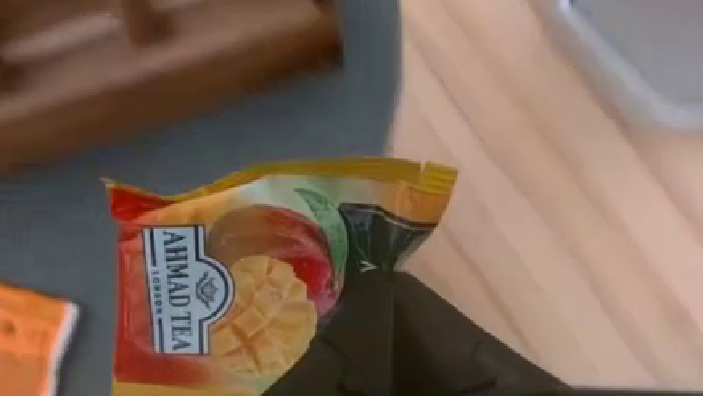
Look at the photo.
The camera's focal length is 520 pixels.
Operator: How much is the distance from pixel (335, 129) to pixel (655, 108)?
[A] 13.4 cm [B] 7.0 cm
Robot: A
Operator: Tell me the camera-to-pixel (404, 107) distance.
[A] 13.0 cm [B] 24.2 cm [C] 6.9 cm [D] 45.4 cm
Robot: B
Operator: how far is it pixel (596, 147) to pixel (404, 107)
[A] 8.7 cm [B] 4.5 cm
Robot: A
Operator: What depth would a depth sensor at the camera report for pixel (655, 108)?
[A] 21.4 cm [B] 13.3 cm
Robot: A
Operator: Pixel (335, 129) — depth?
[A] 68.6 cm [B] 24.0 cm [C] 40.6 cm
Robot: B
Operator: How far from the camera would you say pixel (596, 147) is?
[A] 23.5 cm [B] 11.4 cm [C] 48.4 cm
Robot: A
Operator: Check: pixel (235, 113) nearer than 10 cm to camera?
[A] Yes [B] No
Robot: B
